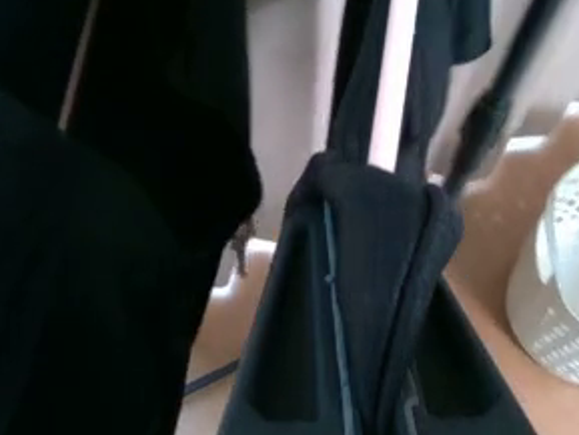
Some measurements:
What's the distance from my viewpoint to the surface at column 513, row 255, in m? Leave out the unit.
1.318
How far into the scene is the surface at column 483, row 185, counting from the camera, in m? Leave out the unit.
1.389
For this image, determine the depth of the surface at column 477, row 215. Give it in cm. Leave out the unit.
136.3
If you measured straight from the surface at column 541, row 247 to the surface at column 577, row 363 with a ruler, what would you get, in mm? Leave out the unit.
220
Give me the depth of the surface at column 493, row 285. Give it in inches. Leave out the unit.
50.9
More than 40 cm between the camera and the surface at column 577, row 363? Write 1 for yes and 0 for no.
1
